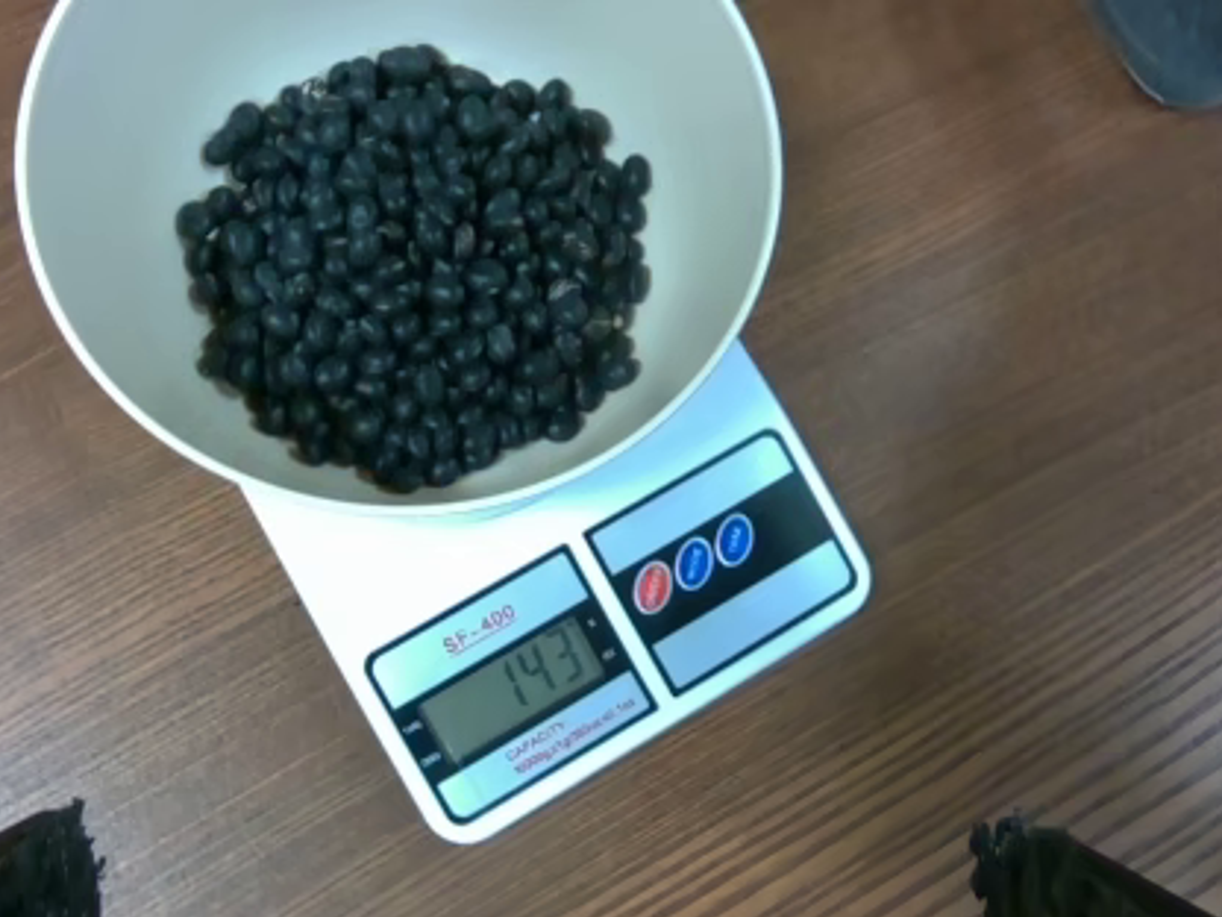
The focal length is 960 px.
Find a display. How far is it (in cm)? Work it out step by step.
Position in the image: (547, 665)
Edges: (435, 736), (586, 644)
Span in the image = √((586 − 435)² + (736 − 644)²) = 177 px
Physical span ≈ 5.1 cm
Depth = focal length × physical span / span in the image = 960 × 5.1 / 177 = 27.7 cm
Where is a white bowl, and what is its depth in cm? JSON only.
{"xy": [151, 63], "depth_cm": 23.6}
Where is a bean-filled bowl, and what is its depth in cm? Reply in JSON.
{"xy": [403, 210], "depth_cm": 25.8}
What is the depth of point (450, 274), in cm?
25.5
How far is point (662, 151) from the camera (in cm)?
26.4
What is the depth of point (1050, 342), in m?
0.328
